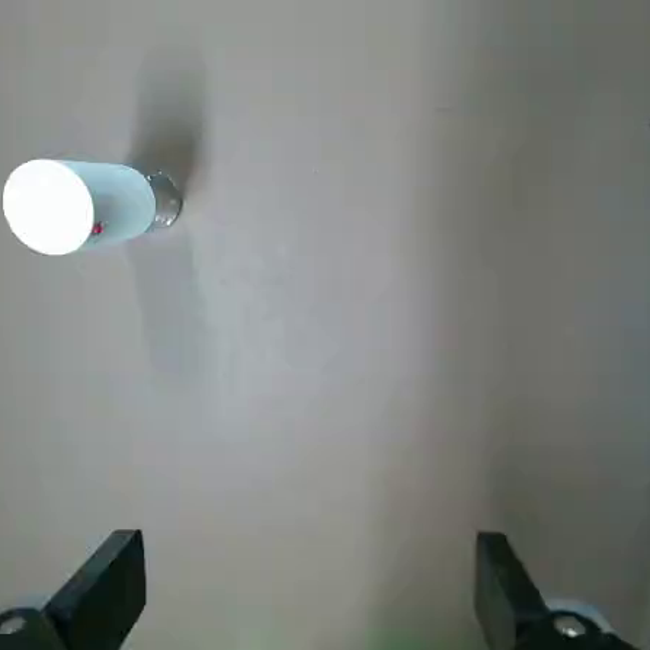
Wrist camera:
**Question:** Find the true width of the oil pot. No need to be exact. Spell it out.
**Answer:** Six centimetres

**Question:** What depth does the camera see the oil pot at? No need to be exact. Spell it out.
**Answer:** Thirty-six centimetres

